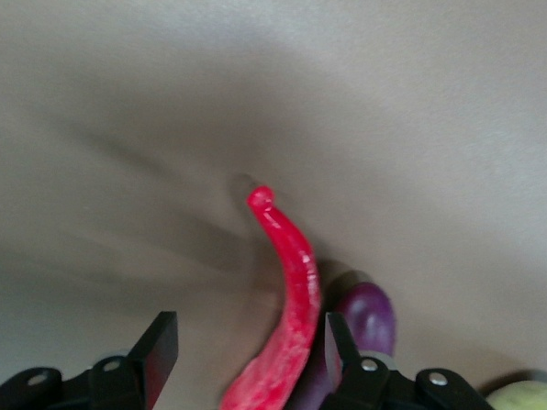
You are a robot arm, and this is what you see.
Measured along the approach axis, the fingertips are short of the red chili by 0.9 inches.
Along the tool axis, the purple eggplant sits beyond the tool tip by 0.7 inches.
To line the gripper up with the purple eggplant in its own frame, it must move 0.1 inches up.
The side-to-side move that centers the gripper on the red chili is 0.2 inches to the right.
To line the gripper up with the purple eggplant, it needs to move 2.3 inches to the right.
